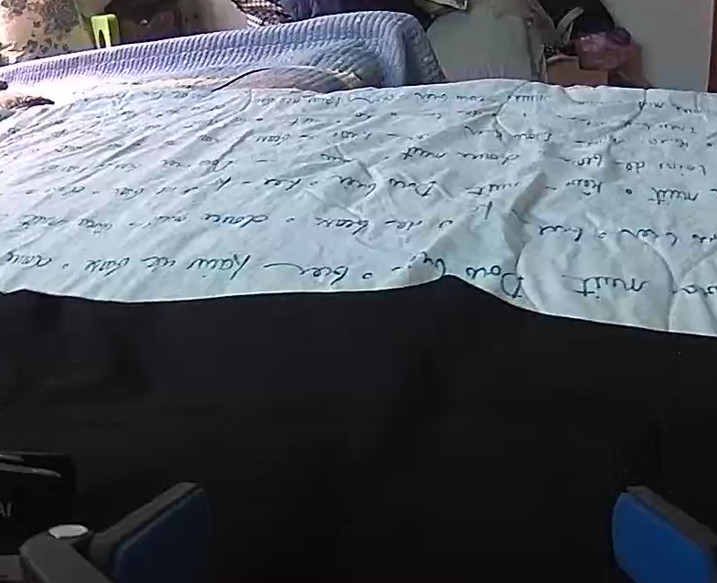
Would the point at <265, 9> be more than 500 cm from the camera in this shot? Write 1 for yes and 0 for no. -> 0
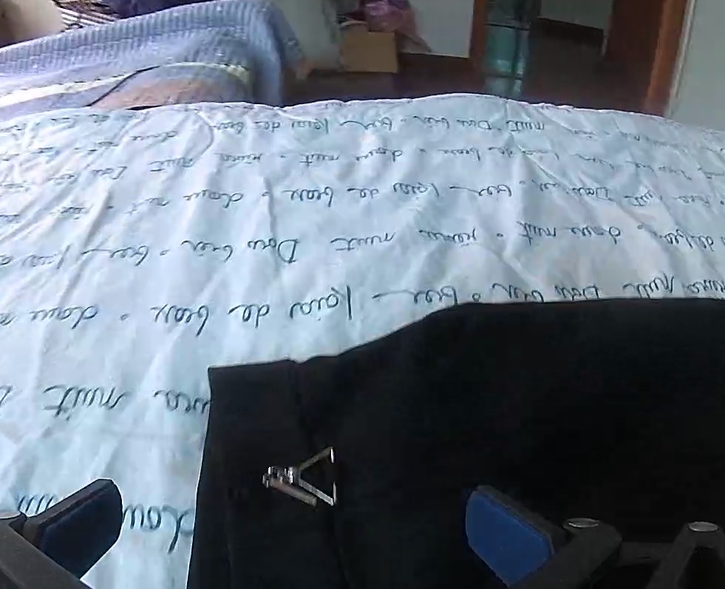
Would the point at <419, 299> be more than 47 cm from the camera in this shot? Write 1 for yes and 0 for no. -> 0
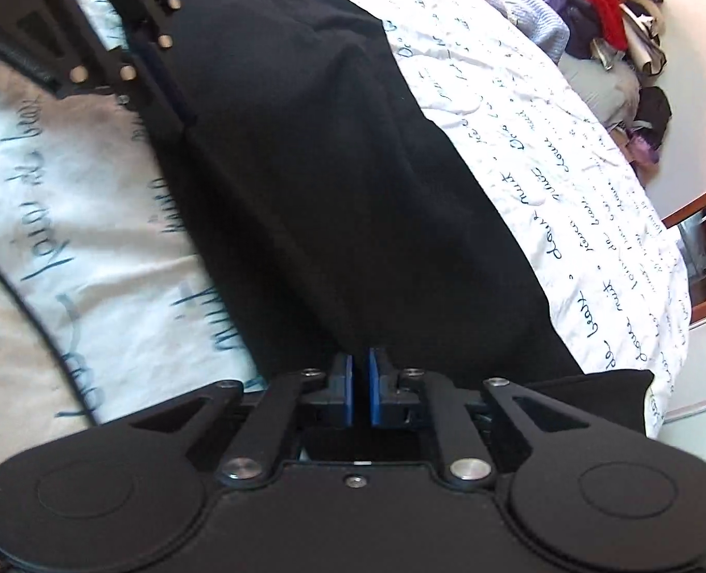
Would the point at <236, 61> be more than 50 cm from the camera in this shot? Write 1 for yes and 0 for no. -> 0
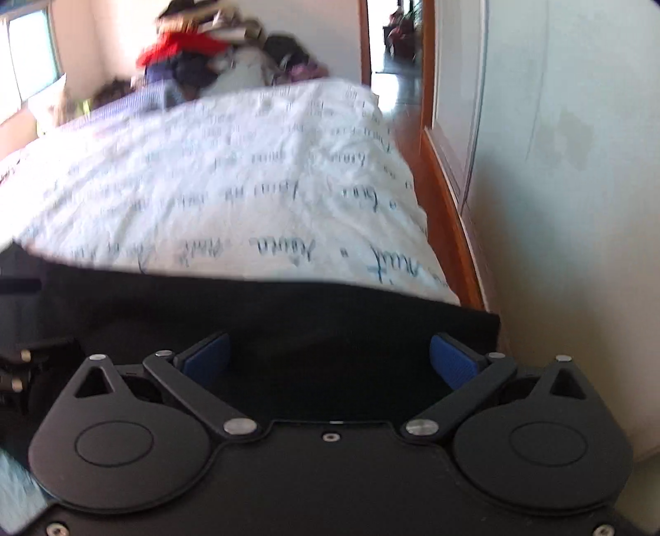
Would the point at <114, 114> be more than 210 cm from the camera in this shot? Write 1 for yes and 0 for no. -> 0
